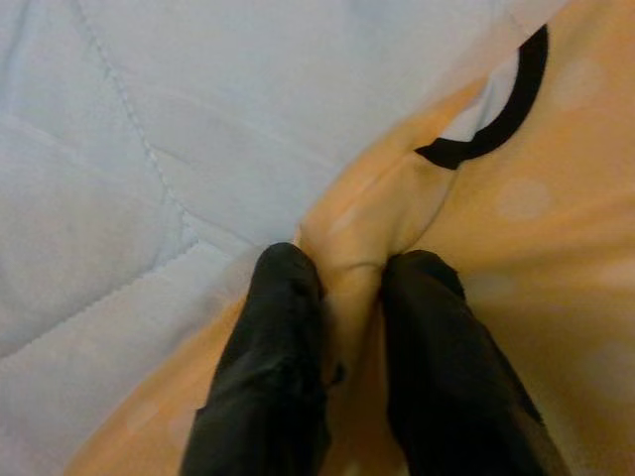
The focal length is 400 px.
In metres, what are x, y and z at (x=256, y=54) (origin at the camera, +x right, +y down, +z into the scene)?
(-0.015, -0.044, 0.096)

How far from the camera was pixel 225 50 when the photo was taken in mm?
96

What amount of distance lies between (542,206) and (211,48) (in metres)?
0.086

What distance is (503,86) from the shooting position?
0.302 feet

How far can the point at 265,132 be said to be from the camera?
10.0cm

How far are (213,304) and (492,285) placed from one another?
6.9 cm

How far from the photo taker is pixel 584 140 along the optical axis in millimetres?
91

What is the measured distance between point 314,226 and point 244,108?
0.034m

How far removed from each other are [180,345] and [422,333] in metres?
0.066

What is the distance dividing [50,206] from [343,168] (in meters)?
0.075

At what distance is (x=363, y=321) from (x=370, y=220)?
22mm

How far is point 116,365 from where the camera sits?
4.11 inches

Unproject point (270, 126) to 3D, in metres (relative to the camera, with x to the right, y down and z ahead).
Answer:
(-0.012, -0.027, 0.100)

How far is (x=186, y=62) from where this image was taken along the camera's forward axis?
0.097 meters

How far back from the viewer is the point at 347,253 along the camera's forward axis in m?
0.090

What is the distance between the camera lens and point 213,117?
100 mm

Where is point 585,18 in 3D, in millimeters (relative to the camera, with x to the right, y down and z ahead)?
(58, -48, 88)

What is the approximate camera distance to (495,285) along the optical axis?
0.094 metres
